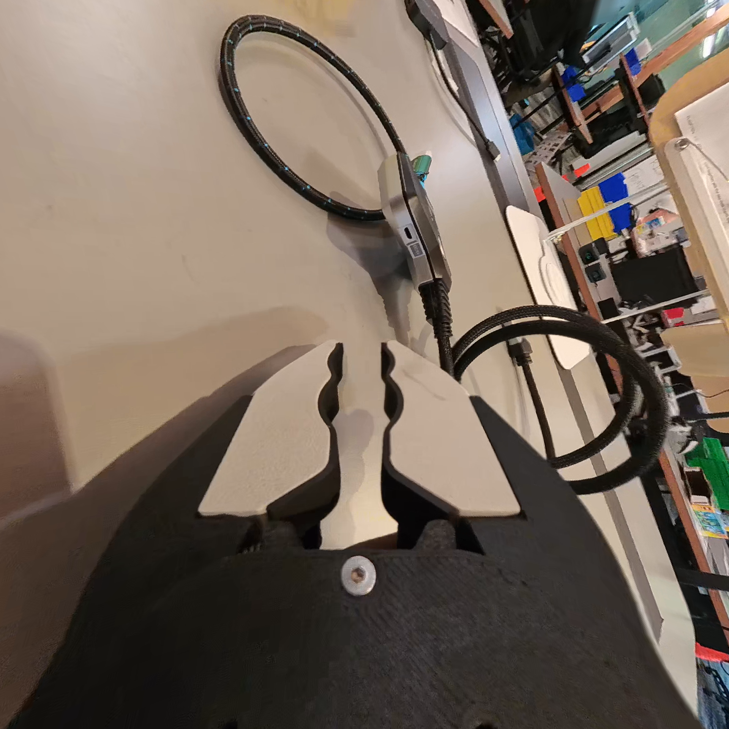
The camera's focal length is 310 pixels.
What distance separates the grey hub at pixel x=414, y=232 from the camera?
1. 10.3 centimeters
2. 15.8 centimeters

2

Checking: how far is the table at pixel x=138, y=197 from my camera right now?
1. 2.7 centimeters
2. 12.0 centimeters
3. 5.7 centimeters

2

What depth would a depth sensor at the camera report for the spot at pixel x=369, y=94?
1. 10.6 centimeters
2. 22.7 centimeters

2

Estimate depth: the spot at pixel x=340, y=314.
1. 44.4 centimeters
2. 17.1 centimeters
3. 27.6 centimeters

2

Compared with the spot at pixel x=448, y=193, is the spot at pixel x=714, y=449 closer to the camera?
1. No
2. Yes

1

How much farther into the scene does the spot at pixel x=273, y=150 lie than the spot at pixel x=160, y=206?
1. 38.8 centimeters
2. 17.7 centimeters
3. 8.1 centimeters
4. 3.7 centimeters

4

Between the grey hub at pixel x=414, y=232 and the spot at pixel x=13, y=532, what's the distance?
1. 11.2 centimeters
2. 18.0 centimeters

2

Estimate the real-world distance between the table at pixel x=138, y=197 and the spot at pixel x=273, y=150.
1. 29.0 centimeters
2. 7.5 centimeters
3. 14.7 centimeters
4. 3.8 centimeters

2

